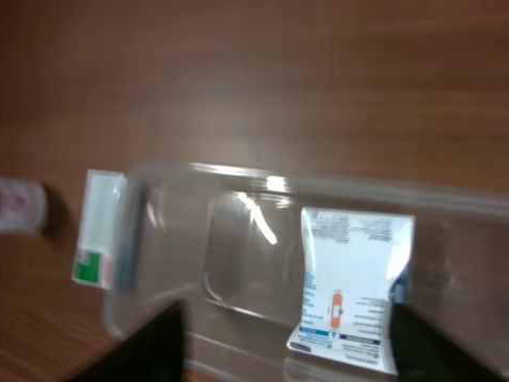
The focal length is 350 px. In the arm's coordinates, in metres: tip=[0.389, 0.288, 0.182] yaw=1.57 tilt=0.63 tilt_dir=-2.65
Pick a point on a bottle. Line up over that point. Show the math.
Bottle: at (3, 202)
Going straight down, the gripper lands at: (361, 269)
Error right in the image ≈ -0.403 m
Error up in the image ≈ 0.052 m
Image right, in the arm's axes = (cos(yaw), sin(yaw)) = (cos(1.57), sin(1.57)) = (0.001, 1.000)
Image up, in the arm's axes = (-sin(yaw), cos(yaw)) = (-1.000, 0.001)
Move = error right · image right + error up · image up = -0.403 · (0.001, 1.000) + 0.052 · (-1.000, 0.001) = (-0.052, -0.403) m
Target = tip + move = (0.389, 0.288) + (-0.052, -0.403) = (0.337, -0.115) m
Distance to move = √((-0.052)² + (-0.403)²) = 0.406 m
Lined up already (within 0.02 m)? 0.406 ≥ 0.02, so no
